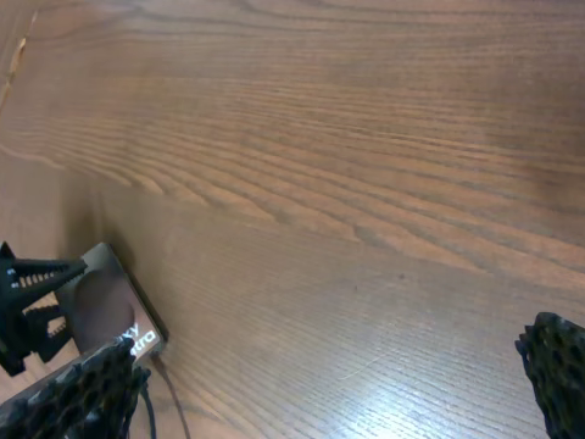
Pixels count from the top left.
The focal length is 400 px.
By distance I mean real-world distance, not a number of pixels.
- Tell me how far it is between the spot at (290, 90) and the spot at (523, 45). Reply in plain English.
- Approximately 20.2 cm.
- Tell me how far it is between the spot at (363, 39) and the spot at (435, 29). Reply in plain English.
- Approximately 6.5 cm.
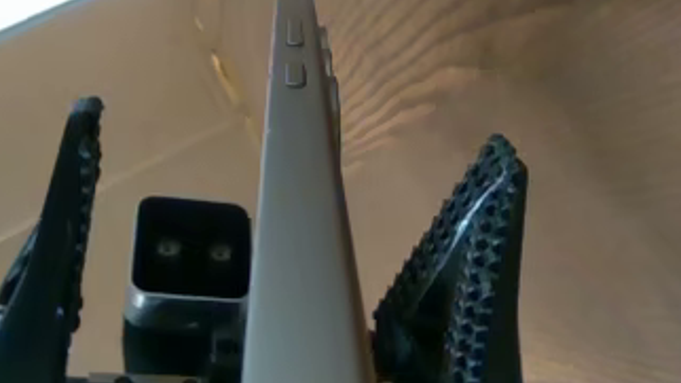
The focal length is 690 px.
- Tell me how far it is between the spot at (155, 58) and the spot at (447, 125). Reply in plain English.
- Approximately 50.7 cm.
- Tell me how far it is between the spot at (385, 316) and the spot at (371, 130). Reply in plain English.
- Approximately 30.3 cm.
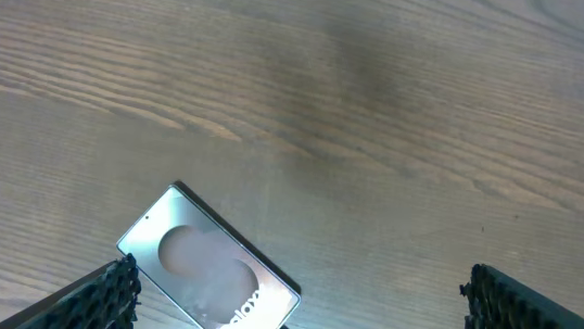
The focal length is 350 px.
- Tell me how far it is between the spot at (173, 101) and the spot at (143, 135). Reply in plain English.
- Approximately 4.5 cm.
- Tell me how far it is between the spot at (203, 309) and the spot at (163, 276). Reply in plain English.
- Approximately 4.8 cm.
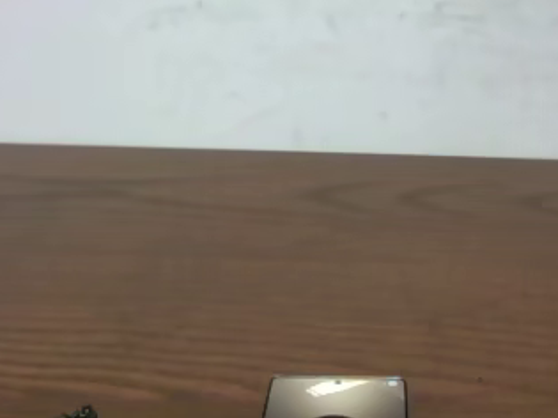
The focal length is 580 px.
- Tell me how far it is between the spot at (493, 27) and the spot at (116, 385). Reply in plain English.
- Approximately 45.1 cm.
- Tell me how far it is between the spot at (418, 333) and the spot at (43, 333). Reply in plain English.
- Approximately 23.7 cm.
